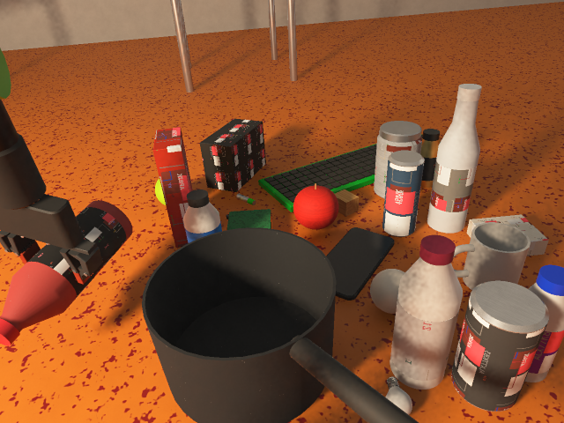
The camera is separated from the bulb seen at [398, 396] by 41.2 cm.
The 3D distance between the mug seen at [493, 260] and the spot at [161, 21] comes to 253.7 cm.
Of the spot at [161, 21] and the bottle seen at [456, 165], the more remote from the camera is the spot at [161, 21].
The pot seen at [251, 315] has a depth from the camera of 54.6 cm.
